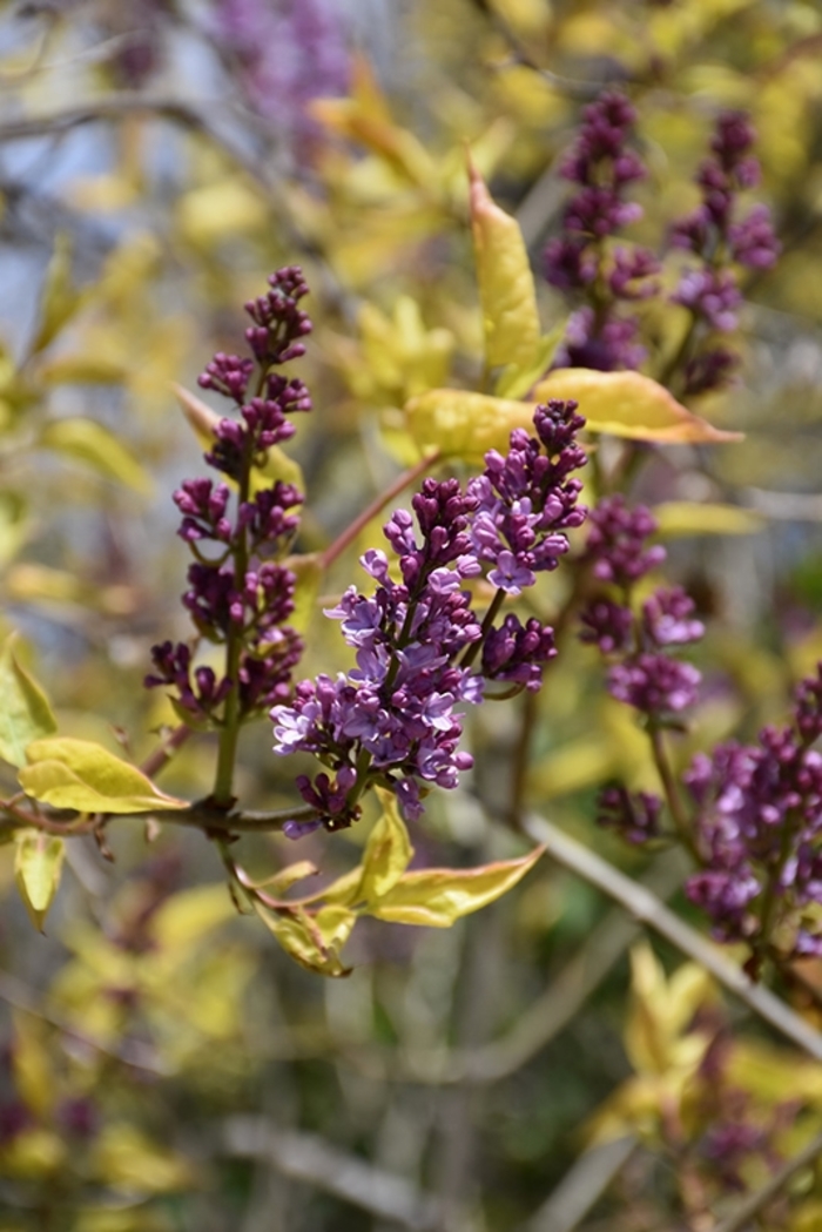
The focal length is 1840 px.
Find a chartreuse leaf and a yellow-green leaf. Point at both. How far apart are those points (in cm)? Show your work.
Chartreuse leaf: at (503, 282), depth ~ 40.7 cm
Yellow-green leaf: at (628, 405), depth ~ 39.1 cm
Difference across the image ~ 3.9 cm
Depth difference = 40.7 - 39.1 = 1.6 cm
Straight-line distance = sqrt(difference across the image**2 + depth difference**2) = sqrt(3.9**2 + 1.6**2) = 4.2 cm
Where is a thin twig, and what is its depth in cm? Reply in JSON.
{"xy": [376, 507], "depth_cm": 41.4}
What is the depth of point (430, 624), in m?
0.330
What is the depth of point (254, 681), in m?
0.374
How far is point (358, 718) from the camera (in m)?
0.332
